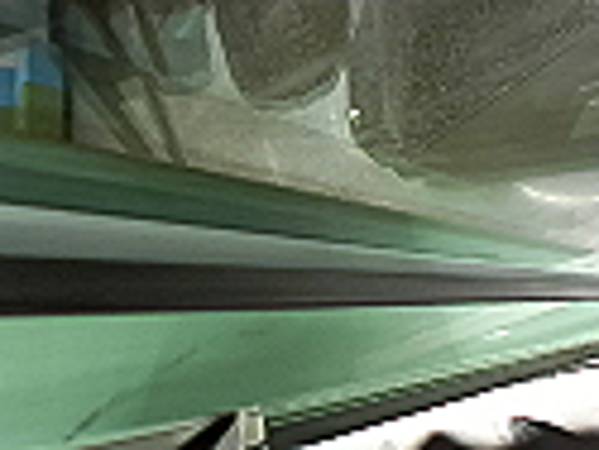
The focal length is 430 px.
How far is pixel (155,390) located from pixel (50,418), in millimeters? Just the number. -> 28
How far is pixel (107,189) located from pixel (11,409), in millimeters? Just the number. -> 61
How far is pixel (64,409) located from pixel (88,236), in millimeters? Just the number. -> 51
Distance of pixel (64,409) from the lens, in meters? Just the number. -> 0.121
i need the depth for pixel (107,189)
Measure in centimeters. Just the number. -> 11.0
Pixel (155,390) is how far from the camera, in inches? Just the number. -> 5.3
